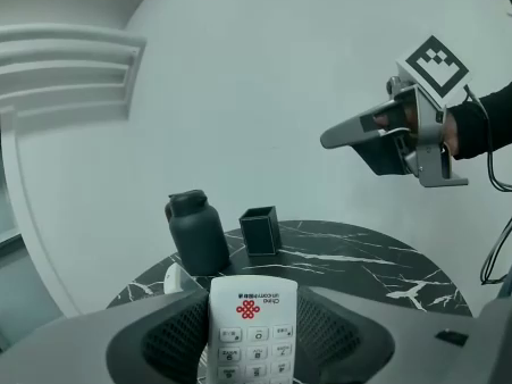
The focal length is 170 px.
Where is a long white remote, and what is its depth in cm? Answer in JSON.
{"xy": [252, 310], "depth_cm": 9.8}
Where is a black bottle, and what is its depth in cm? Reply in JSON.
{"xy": [194, 224], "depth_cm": 39.8}
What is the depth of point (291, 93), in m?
0.545
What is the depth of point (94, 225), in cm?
101.0
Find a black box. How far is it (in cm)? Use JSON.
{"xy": [260, 226], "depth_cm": 44.9}
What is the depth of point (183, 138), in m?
0.884
